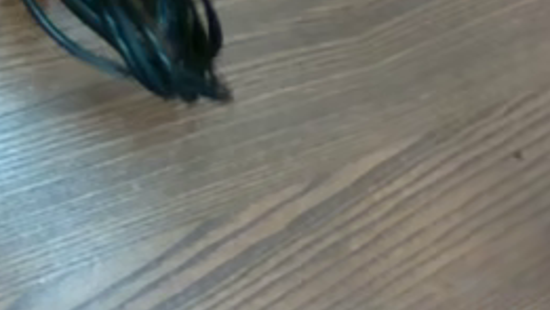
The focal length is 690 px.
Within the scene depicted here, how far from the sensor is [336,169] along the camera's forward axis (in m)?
0.41

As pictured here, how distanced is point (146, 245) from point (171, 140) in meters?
0.06

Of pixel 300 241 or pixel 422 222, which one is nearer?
pixel 300 241

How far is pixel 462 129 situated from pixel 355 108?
0.251 ft

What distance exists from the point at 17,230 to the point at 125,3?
0.13 meters

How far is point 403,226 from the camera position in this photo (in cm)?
42.8

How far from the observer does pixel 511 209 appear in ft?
1.51

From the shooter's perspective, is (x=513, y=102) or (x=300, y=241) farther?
(x=513, y=102)

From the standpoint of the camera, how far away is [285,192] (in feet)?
1.31

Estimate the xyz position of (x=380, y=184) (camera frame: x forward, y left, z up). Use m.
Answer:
(0.426, -0.061, -0.017)

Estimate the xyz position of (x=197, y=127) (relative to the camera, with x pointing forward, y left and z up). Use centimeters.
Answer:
(38.3, 4.5, 1.5)

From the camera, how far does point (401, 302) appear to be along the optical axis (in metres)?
0.42

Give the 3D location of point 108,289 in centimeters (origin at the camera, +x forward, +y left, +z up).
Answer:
(35.0, 8.7, -7.0)

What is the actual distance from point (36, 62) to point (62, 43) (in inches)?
0.71

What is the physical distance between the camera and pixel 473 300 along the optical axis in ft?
1.44

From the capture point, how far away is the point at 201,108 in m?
0.39

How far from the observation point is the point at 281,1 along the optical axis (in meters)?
0.42

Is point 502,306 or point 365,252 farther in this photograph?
point 502,306

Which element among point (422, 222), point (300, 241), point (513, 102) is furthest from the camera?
point (513, 102)

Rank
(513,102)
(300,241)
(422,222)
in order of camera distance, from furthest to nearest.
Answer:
1. (513,102)
2. (422,222)
3. (300,241)

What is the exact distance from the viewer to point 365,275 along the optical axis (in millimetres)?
413

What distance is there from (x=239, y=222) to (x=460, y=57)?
18.9cm

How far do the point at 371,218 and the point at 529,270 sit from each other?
115 mm
